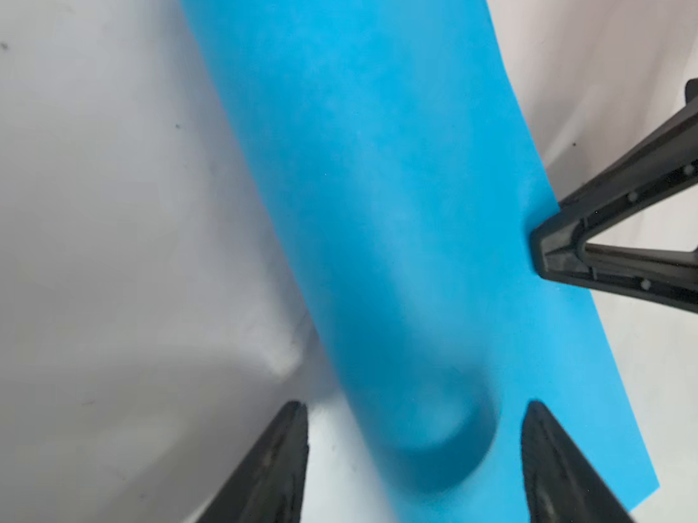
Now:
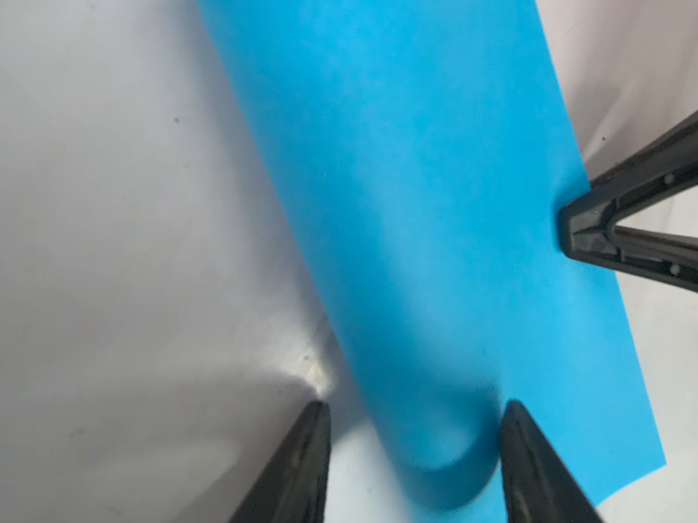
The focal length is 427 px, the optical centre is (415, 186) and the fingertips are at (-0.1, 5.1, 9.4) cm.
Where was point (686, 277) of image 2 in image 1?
[657, 291]
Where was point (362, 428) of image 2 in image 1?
[344, 409]
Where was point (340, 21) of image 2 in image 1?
[320, 46]
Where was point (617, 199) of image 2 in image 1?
[585, 218]
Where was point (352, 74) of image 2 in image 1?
[333, 92]
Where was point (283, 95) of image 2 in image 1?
[270, 107]
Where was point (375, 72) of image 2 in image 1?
[353, 92]
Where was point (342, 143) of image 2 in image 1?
[326, 151]
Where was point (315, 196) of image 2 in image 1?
[296, 196]
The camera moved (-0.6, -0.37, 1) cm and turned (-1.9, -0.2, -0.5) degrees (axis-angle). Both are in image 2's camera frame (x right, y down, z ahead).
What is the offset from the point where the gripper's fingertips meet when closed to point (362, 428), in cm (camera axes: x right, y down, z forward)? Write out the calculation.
Same point in image 1: (344, 409)
Lens distortion: small
Without the rotation = (344, 409) rotated by (1.9, 0.2, 0.5) degrees = (345, 391)
Parallax in y = 391 - 428 = -37 px
Pixels from centre = 391 - 186 = 205 px
Depth = (focal length · move down - pixels from centre · move ahead) / parallax = (427 · (-0.37) - 205 · 1) / (-37) = (-157.99 - 205) / (-37) = -362.99 / (-37) = 9.8 cm
Right of the camera ≈ -1.2 cm
Down from the camera ≈ 5.2 cm
Offset = (right, down, depth) - fingertips = (-1.2, 5.2, 9.8) - (-0.1, 5.1, 9.4) = (-1.1, 0.1, 0.4) cm
Between the fingers? yes
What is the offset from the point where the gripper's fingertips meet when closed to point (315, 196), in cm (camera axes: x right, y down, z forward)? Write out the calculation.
Same point in image 1: (296, 196)
Lens distortion: small
Without the rotation = (296, 196) rotated by (1.9, 0.2, 0.5) degrees = (298, 181)
Parallax in x = 298 - 315 = -17 px
Pixels from centre = 298 - 415 = -117 px
Depth = (focal length · move right - pixels from centre · move ahead) / parallax = (427 · (-0.6) - (-117) · 1) / (-17) = (-256.2 - (-117)) / (-17) = -139.2 / (-17) = 8.2 cm
Right of the camera = (x - centre x) · depth / focal length = (315 - 415) · 8.2 / 427 = -1.9 cm
Down from the camera = (y - centre y) · depth / focal length = (196 - 186) · 8.2 / 427 = 0.2 cm
Offset = (right, down, depth) - fingertips = (-1.9, 0.2, 8.2) - (-0.1, 5.1, 9.4) = (-1.8, -4.9, -1.2) cm
Between the fingers? no
